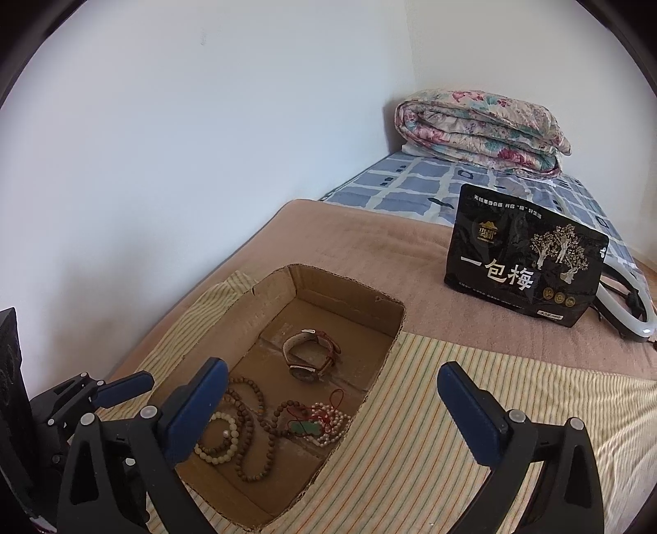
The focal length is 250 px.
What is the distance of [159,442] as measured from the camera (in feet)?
0.178

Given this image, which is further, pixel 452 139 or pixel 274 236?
pixel 452 139

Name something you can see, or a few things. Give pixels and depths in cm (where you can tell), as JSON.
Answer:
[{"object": "brown-strap watch", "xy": [310, 357], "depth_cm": 27.7}, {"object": "black snack bag", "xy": [522, 263], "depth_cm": 26.0}, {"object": "shallow cardboard box", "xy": [390, 349], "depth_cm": 21.1}, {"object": "cream bead bracelet", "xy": [218, 442]}, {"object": "long brown bead string", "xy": [250, 430]}, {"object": "folded floral quilt", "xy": [481, 132], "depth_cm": 70.6}]

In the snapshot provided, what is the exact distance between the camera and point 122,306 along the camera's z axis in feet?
1.023

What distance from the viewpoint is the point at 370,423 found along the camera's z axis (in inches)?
8.68

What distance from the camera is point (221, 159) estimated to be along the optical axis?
394 millimetres

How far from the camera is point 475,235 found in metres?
0.284

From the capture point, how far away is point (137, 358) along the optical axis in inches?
12.03

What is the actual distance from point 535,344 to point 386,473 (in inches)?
9.74

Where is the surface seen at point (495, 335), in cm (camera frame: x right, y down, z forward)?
(21.2, 6.3, 27.0)

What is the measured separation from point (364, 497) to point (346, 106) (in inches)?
34.77

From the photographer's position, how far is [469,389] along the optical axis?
0.080 meters

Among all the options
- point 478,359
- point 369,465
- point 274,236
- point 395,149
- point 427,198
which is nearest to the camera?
point 369,465

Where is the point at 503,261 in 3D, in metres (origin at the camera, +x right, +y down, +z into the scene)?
(0.226, -0.033, 0.272)

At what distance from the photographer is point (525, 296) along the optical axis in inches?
10.52

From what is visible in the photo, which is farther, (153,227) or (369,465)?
(153,227)

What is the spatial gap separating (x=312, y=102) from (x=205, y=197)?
1.244ft

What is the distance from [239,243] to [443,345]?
1.393 feet
